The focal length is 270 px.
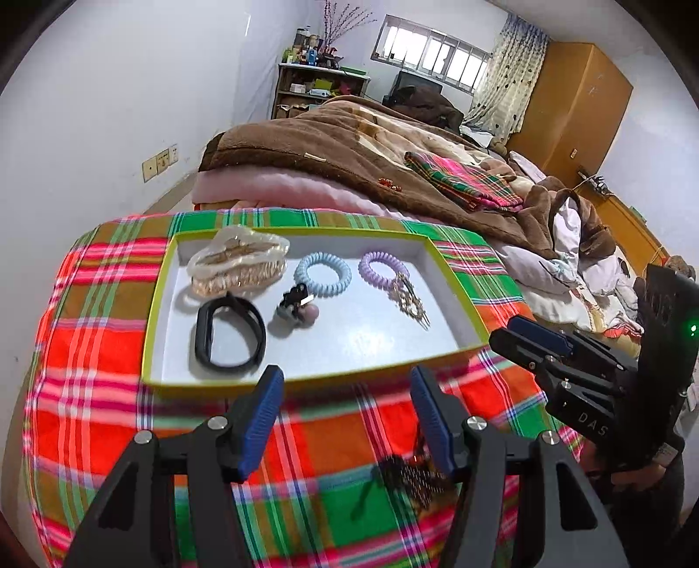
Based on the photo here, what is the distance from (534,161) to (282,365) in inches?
94.70

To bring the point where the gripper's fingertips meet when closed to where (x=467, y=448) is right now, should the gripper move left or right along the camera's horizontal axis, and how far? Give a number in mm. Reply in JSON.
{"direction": "right", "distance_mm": 38}

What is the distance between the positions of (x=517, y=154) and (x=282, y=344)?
2.136 metres

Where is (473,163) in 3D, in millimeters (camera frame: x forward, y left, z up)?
(1087, -628, 673)

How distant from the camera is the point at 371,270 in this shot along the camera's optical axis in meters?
0.274

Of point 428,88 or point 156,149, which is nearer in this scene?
point 156,149

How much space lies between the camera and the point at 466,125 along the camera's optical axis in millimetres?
1931

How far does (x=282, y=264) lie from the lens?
0.802ft

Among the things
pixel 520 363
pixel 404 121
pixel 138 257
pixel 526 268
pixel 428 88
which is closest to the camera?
pixel 520 363

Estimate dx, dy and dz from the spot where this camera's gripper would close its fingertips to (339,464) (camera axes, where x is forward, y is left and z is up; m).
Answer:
(0.027, 0.004, -0.076)

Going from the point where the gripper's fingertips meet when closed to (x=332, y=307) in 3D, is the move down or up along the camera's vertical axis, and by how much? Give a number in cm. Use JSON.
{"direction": "up", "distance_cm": 2.8}

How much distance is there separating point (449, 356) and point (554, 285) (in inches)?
23.60

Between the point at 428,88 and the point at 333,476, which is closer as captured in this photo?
the point at 333,476

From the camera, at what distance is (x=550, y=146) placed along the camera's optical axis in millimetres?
1364

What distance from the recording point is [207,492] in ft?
0.153

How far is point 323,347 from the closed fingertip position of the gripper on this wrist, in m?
0.086

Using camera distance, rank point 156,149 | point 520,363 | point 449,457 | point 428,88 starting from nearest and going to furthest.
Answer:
point 449,457, point 520,363, point 156,149, point 428,88

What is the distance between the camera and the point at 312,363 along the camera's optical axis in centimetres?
20.3

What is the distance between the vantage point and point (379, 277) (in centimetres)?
27.1

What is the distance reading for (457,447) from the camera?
68 mm

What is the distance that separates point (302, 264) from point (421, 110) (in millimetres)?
2226

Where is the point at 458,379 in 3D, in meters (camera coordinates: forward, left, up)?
(0.223, -0.103, -0.072)

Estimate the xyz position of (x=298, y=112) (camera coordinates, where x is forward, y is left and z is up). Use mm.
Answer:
(1817, 392, 1564)

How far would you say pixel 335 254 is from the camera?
0.940 ft

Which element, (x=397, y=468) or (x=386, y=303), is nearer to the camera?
(x=397, y=468)

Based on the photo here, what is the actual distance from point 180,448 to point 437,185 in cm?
75.2
